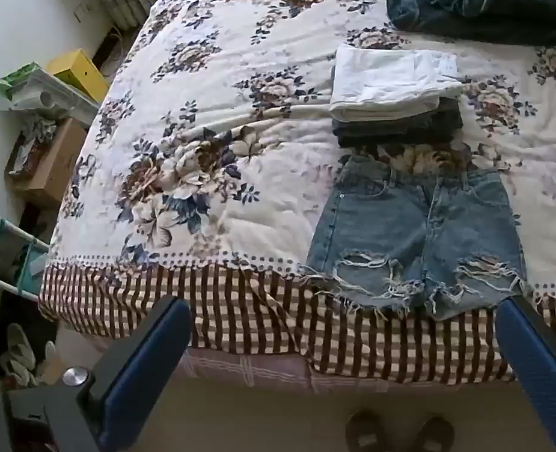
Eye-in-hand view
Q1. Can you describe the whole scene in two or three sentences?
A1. A bed with a flowery cover and a brown checked border has clothes on it, including ripped denim shorts and a small stack of garments. On the left, boxes and other clutter sit on the floor beside the bed. Two dark gripper fingers reach in from the lower corners, and a pair of dark shoes or slippers is at the bottom edge.

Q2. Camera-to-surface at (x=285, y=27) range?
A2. 104.4 centimeters

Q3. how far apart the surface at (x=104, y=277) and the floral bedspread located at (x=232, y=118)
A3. 52.2 centimeters

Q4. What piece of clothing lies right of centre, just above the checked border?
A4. Ripped denim shorts

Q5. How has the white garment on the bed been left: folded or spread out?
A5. Folded

